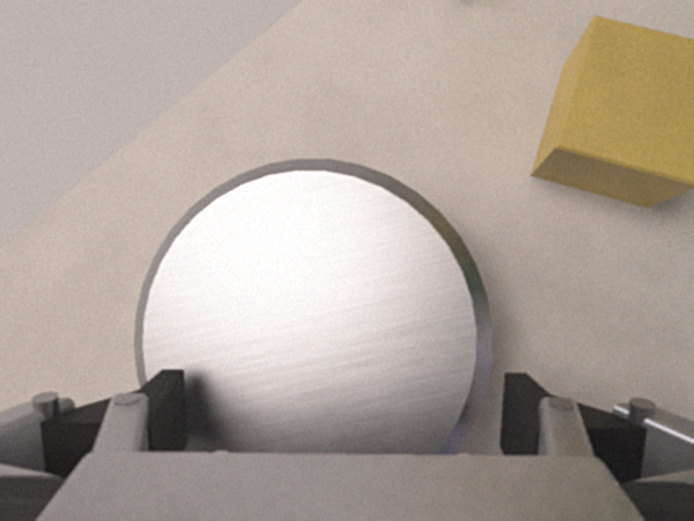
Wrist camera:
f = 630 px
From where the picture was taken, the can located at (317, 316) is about 14.4 cm away.
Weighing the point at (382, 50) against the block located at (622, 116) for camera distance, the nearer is the block located at (622, 116).
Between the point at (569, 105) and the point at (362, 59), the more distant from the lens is the point at (362, 59).
